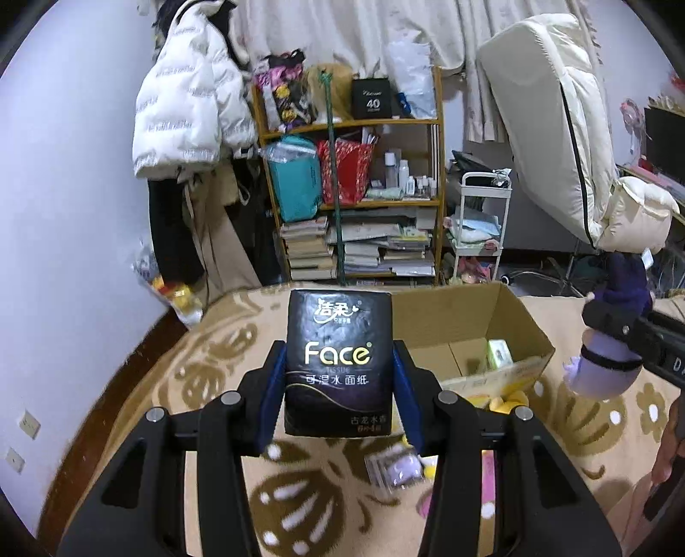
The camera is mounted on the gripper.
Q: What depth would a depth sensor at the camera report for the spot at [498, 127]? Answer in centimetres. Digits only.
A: 82.2
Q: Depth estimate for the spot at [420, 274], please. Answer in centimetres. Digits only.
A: 112.5
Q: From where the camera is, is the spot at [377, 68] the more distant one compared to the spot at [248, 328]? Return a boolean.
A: True
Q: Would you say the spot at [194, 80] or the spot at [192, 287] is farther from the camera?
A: spot at [192, 287]
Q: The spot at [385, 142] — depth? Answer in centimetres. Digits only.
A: 109.6
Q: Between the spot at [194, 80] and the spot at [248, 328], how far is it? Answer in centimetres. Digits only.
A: 75.6
